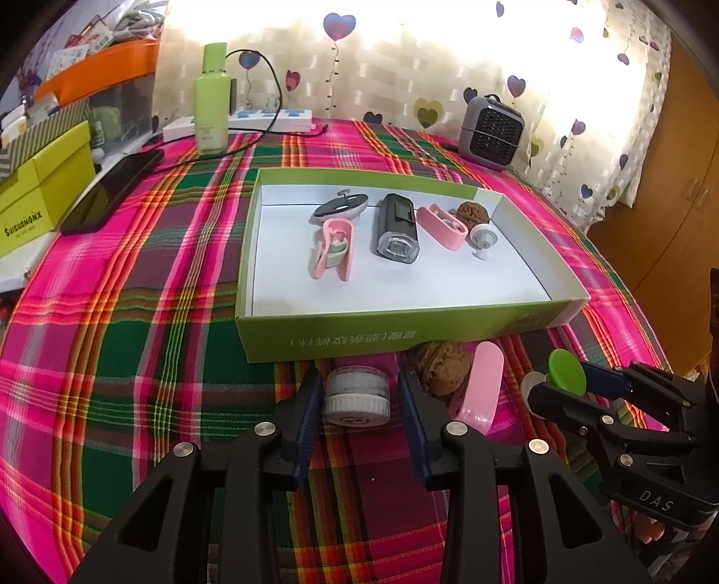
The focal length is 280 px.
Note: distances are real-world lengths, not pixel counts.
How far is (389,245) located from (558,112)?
0.738 metres

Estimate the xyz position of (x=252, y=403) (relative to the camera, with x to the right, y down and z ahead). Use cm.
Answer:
(-4.9, 4.5, 11.4)

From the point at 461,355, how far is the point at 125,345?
0.181m

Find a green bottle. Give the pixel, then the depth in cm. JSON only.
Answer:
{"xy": [211, 99], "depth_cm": 22.5}

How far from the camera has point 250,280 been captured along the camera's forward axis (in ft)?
0.456

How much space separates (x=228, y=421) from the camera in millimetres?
106

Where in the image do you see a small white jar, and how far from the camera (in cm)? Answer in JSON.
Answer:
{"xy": [357, 395], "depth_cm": 10.0}

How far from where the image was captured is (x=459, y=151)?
42.4 centimetres

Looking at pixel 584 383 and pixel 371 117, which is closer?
pixel 584 383

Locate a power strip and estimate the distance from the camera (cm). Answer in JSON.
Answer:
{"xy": [252, 121], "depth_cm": 33.1}

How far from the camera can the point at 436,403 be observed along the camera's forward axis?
0.299 ft

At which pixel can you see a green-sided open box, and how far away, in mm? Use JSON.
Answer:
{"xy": [405, 330], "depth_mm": 127}

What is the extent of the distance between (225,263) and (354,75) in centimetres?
50.2

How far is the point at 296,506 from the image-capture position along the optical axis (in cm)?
8.9

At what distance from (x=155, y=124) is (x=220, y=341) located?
0.546 metres

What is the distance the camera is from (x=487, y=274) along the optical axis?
0.673 ft

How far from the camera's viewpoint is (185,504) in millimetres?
41

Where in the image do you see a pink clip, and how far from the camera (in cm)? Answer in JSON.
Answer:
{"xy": [481, 387], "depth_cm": 11.5}

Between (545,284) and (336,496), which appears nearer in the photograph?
(336,496)

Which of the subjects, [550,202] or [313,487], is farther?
[550,202]

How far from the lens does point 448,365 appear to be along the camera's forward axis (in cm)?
12.0

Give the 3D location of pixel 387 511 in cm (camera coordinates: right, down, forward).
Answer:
(1.2, 8.7, 9.3)

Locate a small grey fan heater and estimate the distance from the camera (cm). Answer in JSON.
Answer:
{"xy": [492, 130], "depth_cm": 37.3}
